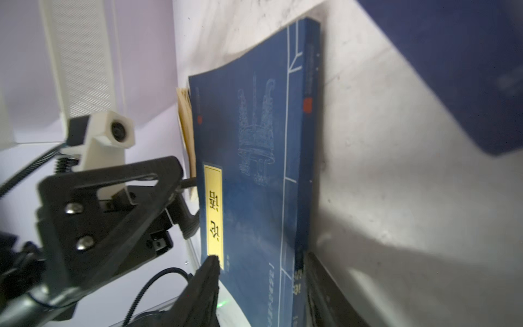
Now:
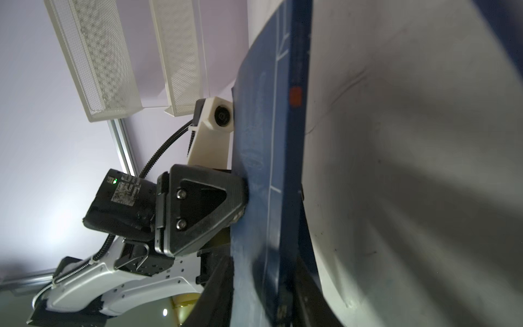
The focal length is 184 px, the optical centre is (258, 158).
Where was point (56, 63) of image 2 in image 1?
out of view
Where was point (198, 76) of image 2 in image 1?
[113, 108]
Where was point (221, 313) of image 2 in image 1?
on the gripper
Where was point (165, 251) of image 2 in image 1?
moved
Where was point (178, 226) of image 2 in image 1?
moved
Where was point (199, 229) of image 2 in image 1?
moved
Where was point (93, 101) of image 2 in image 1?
out of view
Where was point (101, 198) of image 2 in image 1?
moved
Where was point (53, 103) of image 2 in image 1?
out of view
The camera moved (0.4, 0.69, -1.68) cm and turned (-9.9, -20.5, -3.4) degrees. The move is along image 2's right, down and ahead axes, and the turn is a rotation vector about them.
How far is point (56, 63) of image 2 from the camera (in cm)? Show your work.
In image 1: out of view, so can't triangulate
Estimated depth ≈ 45.5 cm
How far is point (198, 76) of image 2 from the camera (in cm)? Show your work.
In image 1: (113, 108)
Lens distortion: small, but non-square pixels can throw off triangulation
Estimated depth ≈ 42.2 cm
